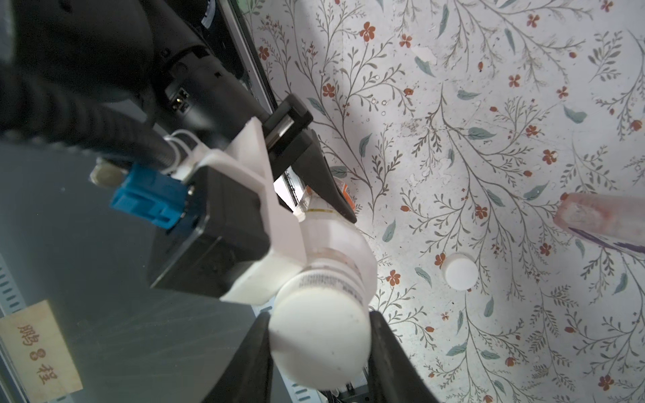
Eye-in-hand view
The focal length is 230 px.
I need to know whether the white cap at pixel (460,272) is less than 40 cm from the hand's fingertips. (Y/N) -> Y
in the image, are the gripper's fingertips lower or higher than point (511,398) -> higher
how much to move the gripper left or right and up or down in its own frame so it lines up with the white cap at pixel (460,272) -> 17.0 cm to the right and 11.1 cm down
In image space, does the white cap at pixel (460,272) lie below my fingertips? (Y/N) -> N
